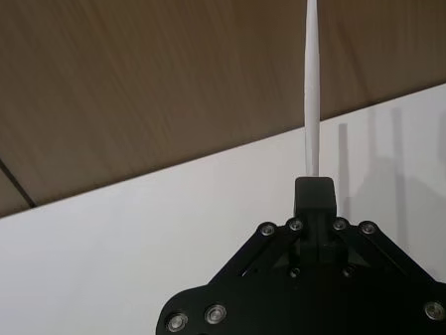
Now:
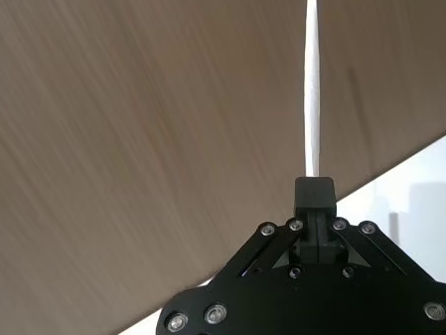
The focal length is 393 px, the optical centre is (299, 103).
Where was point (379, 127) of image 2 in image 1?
out of view
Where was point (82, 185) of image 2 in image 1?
[139, 1]
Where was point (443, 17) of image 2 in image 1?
out of view
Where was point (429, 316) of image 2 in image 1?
on the gripper
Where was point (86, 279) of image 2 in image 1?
[134, 108]
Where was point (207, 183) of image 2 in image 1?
[277, 33]
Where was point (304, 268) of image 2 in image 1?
on the gripper
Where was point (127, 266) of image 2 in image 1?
[177, 105]
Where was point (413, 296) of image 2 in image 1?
on the gripper
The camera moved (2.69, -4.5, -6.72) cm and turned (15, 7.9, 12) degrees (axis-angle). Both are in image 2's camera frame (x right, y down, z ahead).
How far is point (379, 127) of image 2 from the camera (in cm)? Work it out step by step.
In image 1: out of view, so can't triangulate
Depth ≈ 50.8 cm
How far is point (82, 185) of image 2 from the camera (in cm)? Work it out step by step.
In image 1: (139, 1)
Lens distortion: small
Corrected for the turn = (139, 1) rotated by (-15, -7.9, -12) degrees = (68, 145)
Shift in y = 145 - 185 = -40 px
Pixels from centre = 145 - 103 = 42 px
Depth = (focal length * move down - pixels from centre * move ahead) / shift = (393 * (-4.5) - 42 * (-6.72)) / (-40) = (-1768.5 - (-282.24)) / (-40) = -1486.26 / (-40) = 37.2 cm
